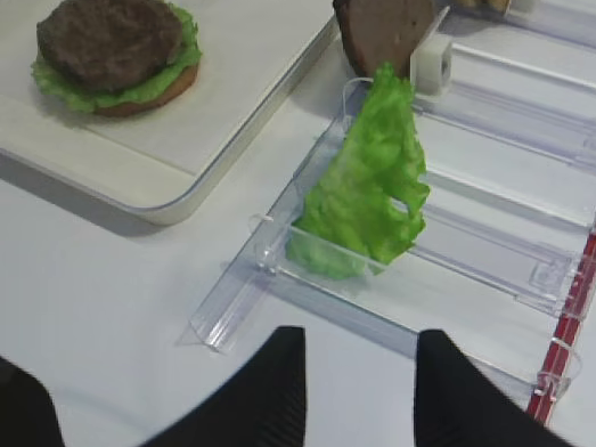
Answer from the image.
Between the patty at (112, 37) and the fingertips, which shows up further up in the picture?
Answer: The patty at (112, 37).
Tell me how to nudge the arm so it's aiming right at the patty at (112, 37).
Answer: Left 16.8 centimetres, up 5.7 centimetres.
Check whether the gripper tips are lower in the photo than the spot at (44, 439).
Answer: No.
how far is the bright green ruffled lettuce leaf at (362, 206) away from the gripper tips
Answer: 16.7 centimetres.
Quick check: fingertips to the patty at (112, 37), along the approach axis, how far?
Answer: 29.5 centimetres.
